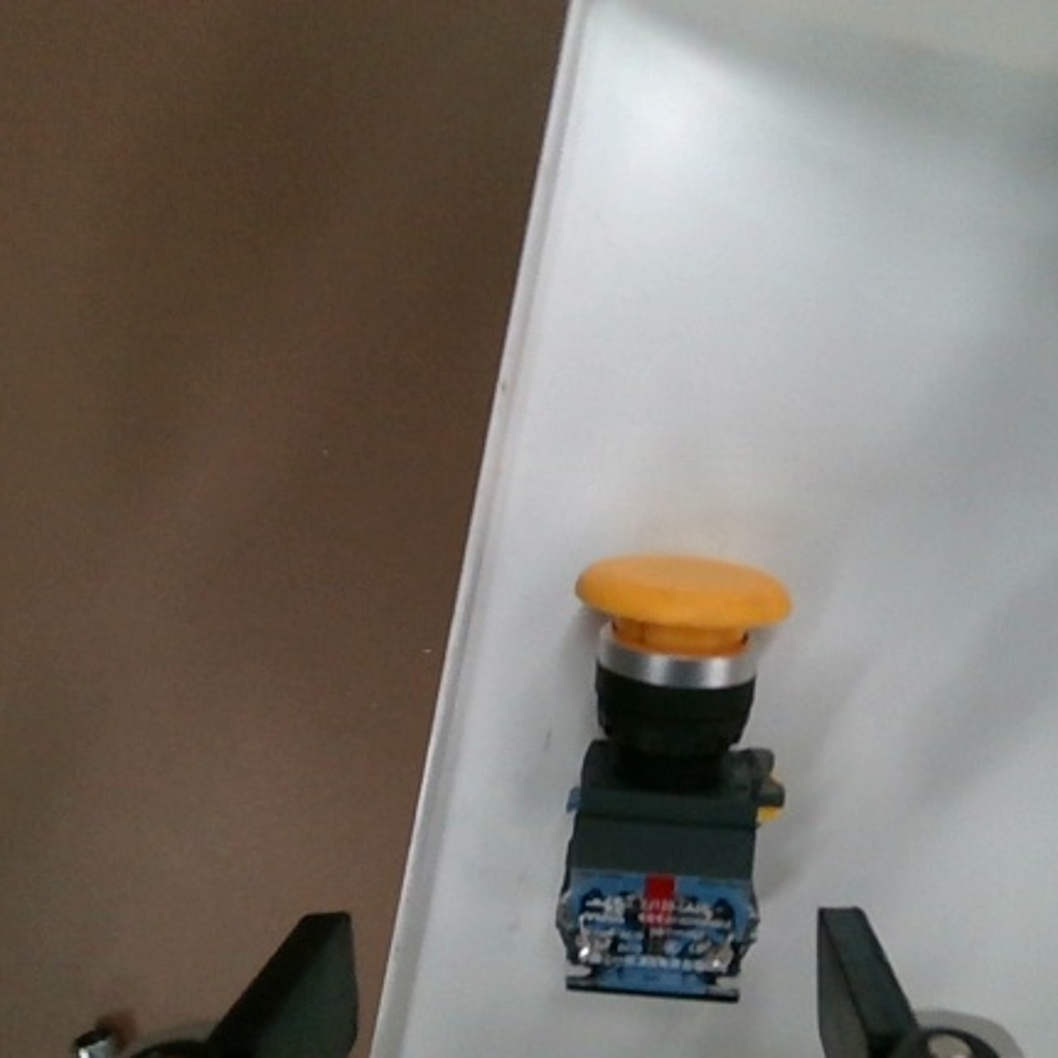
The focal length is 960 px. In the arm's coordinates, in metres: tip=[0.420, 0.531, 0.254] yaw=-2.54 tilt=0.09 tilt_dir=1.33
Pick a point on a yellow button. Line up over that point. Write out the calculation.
Yellow button: at (675, 763)
Where the gripper would land: (601, 868)
Error right in the picture ≈ 0.014 m
Error up in the picture ≈ 0.018 m
Picture right, in the arm's axes = (cos(yaw), sin(yaw)) = (cos(-2.54), sin(-2.54)) = (-0.824, -0.566)
Picture up, in the arm's axes = (-sin(yaw), cos(yaw)) = (0.566, -0.824)
Move = error right × picture right + error up × picture up = 0.014 × (-0.824, -0.566) + 0.018 × (0.566, -0.824) = (-0.001, -0.023) m
Target = tip + move = (0.420, 0.531) + (-0.001, -0.023) = (0.419, 0.508) m
Distance to move = √((-0.001)² + (-0.023)²) = 0.023 m
Lined up before moving (within 0.02 m)? 0.023 ≥ 0.02, so no
